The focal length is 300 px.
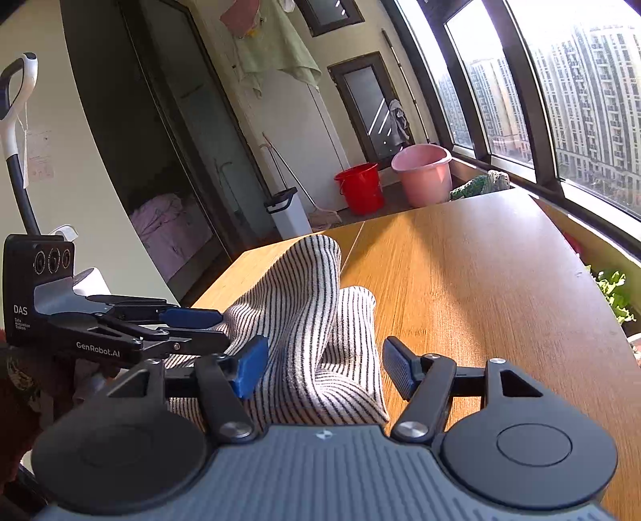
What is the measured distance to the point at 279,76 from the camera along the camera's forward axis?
1952 mm

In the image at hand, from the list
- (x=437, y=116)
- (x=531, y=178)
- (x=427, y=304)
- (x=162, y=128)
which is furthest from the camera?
(x=437, y=116)

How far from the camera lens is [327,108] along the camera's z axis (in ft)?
7.032

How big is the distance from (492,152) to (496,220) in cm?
158.9

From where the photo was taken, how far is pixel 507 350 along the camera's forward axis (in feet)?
0.569

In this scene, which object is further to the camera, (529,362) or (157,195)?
(157,195)

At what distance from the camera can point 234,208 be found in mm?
2173

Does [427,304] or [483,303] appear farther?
[427,304]

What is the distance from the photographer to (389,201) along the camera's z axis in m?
2.172

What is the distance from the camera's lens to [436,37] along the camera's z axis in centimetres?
125.4

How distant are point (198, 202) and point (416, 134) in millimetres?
1749

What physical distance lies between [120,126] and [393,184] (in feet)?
6.994

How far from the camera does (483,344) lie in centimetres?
18.8

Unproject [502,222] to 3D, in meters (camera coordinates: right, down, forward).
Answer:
(0.220, -0.063, 0.320)

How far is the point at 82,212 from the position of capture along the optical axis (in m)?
0.626

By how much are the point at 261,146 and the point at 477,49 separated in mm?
1727

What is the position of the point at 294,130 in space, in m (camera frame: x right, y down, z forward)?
(-0.242, -1.126, 2.171)

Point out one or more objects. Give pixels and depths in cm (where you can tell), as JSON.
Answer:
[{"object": "plant", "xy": [613, 292]}, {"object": "garment", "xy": [304, 304]}, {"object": "pink bucket", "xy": [424, 172], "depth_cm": 173.7}, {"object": "red bucket", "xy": [360, 188], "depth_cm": 209.6}]
